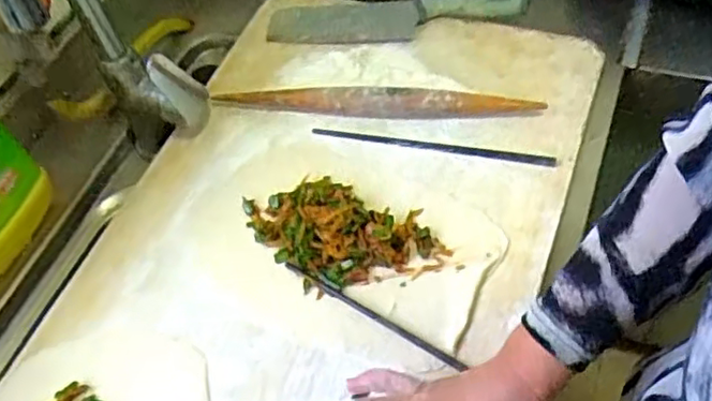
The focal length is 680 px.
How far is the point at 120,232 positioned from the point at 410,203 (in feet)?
0.893

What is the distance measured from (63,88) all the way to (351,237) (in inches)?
13.89

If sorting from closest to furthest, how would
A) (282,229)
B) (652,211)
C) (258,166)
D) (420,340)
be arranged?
(652,211)
(420,340)
(282,229)
(258,166)

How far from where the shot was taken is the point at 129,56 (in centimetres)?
68.7

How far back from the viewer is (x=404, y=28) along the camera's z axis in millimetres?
788

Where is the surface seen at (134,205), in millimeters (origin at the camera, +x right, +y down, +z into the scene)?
(-209, 7, 686)

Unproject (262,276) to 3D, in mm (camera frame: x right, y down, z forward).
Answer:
(-81, 68, 606)

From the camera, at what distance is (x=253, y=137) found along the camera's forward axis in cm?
71.9

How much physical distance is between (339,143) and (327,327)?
0.205 metres

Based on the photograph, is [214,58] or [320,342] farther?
[214,58]

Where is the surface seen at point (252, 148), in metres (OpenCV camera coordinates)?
(-0.101, -0.050, 0.707)

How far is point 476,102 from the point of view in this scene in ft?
2.213

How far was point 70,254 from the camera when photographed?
75.9 cm

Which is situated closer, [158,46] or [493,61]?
[493,61]

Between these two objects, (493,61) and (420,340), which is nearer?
(420,340)

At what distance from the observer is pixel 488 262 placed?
0.568m

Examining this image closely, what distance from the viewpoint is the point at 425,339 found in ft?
1.765

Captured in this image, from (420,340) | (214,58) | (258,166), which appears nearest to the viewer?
(420,340)

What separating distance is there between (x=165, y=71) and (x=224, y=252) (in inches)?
7.34

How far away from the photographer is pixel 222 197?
2.186ft

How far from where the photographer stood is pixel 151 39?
0.892 meters

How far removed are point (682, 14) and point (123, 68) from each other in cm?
59.7

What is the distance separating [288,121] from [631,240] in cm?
40.8
